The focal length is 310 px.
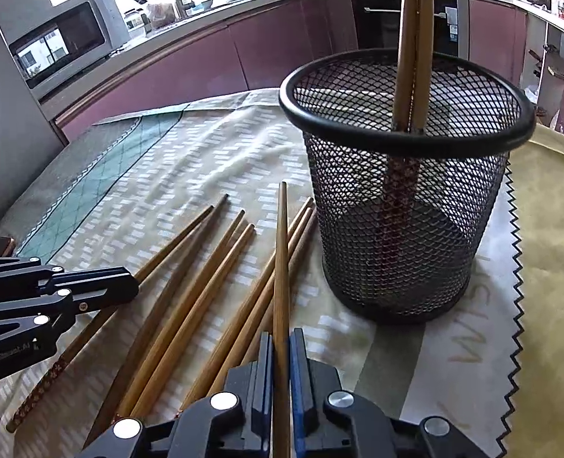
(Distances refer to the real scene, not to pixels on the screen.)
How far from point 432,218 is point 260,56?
1.320 meters

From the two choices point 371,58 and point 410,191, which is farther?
point 371,58

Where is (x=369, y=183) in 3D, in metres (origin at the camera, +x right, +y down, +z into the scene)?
(0.025, -0.013, 0.087)

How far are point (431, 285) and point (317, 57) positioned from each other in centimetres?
194.3

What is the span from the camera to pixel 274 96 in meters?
0.312

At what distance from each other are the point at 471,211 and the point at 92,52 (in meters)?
1.023

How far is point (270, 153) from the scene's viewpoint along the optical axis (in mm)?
247

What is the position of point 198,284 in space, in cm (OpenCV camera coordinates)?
(-4.7, 3.1, 16.9)

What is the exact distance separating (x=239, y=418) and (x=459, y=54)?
96.27 inches

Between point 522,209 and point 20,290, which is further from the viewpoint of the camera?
point 522,209

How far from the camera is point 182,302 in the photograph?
161 millimetres

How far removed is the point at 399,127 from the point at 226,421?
0.123m

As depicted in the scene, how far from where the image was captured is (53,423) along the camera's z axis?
0.399 feet

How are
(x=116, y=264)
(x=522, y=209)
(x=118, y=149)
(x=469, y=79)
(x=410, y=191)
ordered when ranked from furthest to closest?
(x=118, y=149), (x=116, y=264), (x=522, y=209), (x=469, y=79), (x=410, y=191)

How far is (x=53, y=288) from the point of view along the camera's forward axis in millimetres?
140

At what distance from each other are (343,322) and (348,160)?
0.083 meters

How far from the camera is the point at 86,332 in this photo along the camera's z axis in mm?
159

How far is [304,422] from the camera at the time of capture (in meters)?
0.069

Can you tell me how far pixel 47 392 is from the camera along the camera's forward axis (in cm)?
13.7

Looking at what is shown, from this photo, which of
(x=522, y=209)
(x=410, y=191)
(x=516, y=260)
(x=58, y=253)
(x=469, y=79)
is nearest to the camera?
(x=410, y=191)

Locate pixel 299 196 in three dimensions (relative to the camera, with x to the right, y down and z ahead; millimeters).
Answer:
(12, -22, 206)

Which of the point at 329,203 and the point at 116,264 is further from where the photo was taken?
the point at 116,264

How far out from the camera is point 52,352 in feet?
0.353
